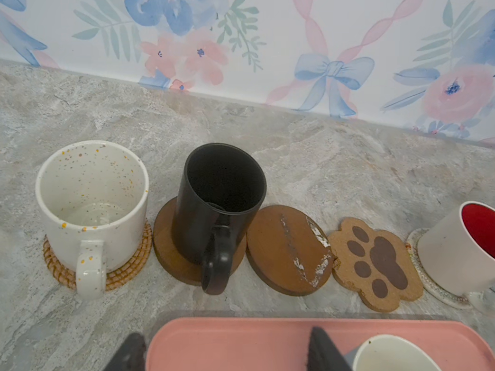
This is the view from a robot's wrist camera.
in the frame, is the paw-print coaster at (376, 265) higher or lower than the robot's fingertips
higher

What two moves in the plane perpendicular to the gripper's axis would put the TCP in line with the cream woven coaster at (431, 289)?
right 0.26 metres, down 0.22 metres

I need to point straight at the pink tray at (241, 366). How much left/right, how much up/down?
right 0.02 metres, down 0.20 metres

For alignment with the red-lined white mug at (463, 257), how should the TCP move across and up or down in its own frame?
right 0.28 metres, down 0.17 metres

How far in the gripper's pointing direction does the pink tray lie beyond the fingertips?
0.12 metres

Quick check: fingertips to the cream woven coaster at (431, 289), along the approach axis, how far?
0.23 metres

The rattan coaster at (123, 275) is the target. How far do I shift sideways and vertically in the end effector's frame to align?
left 0.10 metres, down 0.15 metres

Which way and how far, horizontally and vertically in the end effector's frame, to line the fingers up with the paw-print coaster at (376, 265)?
right 0.19 metres, down 0.20 metres

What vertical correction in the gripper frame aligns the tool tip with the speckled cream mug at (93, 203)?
down 0.11 metres

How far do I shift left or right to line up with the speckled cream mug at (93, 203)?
left 0.14 metres

